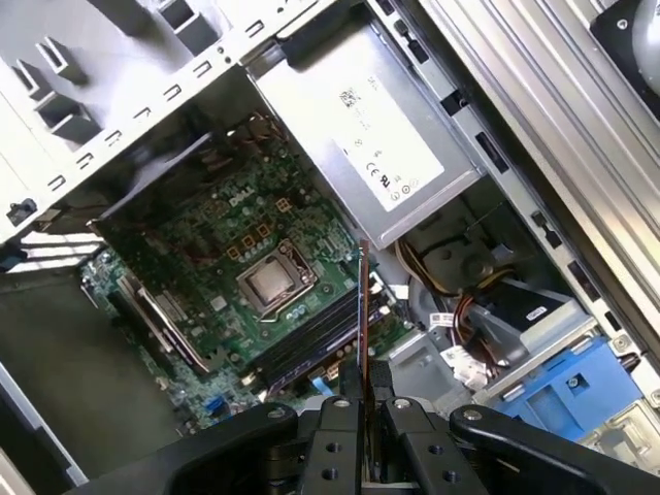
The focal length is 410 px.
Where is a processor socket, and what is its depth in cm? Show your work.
Location: (281, 277)
Edges: (248, 299), (304, 259)
Size in the image = sqrt((304 - 248)^2 + (299 - 259)^2) = 69 px
Actual size ≈ 6.7 cm
Depth = focal length * actual size / size in the image = 410 * 6.7 / 69 = 39.8 cm
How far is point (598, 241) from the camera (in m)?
0.39
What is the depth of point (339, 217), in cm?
39.3
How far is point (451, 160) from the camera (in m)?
0.24
